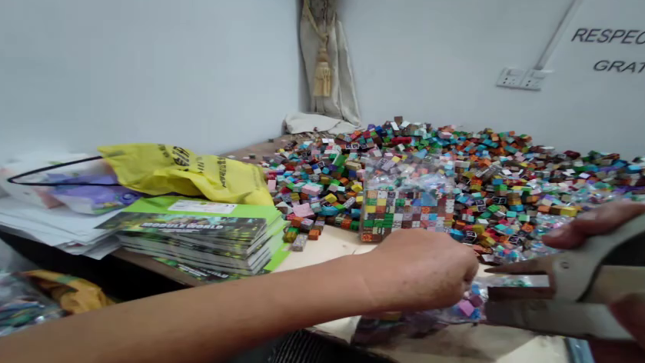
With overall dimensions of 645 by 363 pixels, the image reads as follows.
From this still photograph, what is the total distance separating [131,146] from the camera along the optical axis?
600mm

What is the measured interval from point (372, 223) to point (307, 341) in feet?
1.016

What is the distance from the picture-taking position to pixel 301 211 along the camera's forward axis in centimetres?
56.9

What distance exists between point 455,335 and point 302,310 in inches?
9.34

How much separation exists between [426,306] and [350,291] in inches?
2.12

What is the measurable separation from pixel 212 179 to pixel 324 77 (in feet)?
3.184

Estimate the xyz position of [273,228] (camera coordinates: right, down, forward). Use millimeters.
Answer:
(-91, 124, 482)

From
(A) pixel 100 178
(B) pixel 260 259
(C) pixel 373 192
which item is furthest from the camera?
(A) pixel 100 178

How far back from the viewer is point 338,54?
1220 mm

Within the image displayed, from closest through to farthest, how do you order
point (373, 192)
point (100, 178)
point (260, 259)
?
point (260, 259), point (373, 192), point (100, 178)

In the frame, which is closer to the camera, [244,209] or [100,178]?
[244,209]

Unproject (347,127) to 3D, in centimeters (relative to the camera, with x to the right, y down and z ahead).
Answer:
(14.2, -37.8, 135.7)

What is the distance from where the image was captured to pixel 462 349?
26.2cm

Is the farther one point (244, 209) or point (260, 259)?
point (244, 209)

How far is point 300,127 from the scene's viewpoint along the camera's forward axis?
1301mm

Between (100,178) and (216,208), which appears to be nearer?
(216,208)

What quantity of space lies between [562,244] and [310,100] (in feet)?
4.653

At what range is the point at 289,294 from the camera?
0.441 feet

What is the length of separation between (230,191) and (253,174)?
10.2 cm

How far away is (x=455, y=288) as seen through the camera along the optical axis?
144 millimetres

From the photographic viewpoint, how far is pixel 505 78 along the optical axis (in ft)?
3.206

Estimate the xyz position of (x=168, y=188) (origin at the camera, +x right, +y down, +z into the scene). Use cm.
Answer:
(-31.0, 2.3, 55.7)

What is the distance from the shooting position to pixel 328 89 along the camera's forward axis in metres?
1.289
